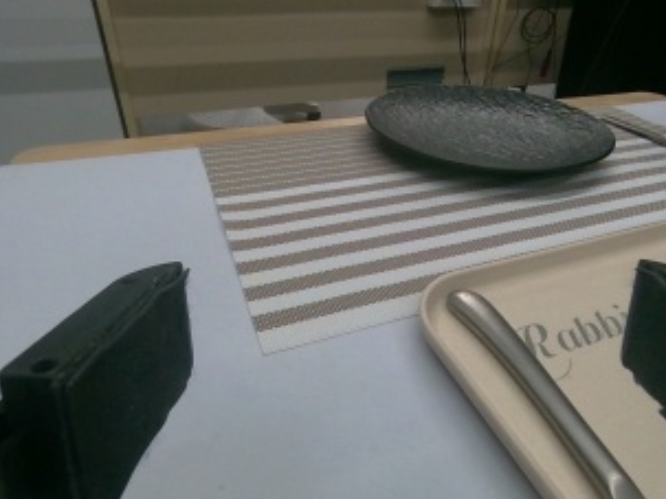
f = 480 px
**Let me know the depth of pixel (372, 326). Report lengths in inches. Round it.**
9 in

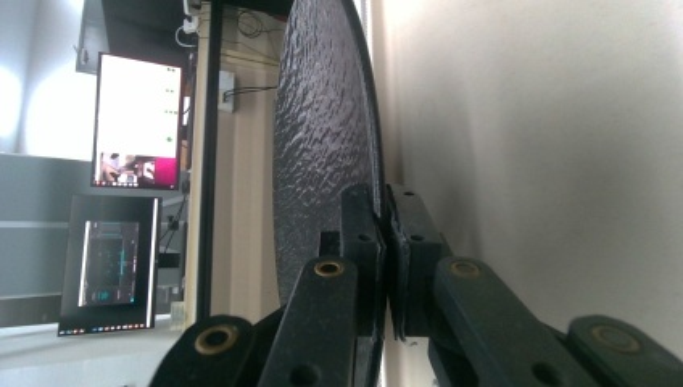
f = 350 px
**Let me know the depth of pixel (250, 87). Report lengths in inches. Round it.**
61 in

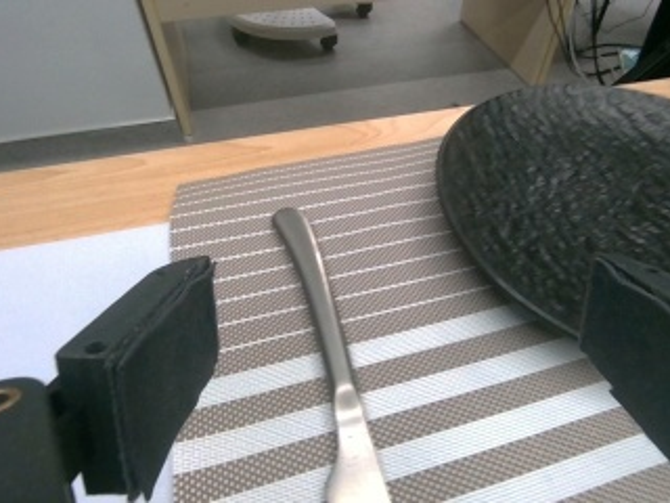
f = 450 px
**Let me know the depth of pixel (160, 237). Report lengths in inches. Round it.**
9 in

